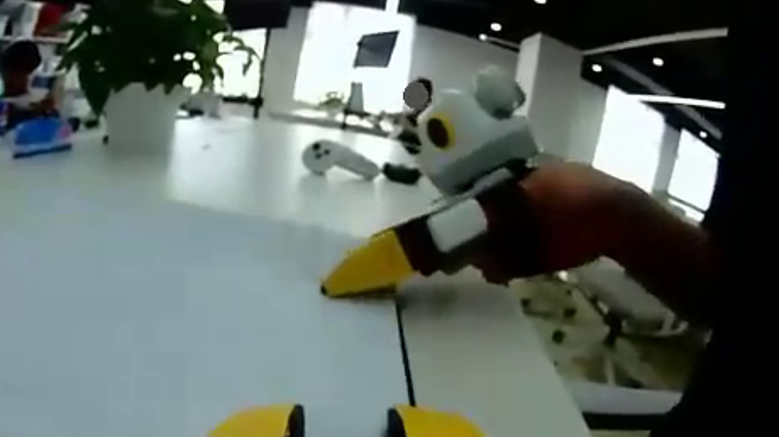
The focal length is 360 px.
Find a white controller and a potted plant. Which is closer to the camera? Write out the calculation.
White controller: at (320, 156), depth ≈ 56.7 cm
Potted plant: at (138, 46), depth ≈ 43.4 cm
Compare the depths: 43.4 < 56.7
Answer: potted plant
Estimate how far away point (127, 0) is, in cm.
38.9
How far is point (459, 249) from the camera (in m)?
0.19
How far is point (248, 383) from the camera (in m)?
0.14
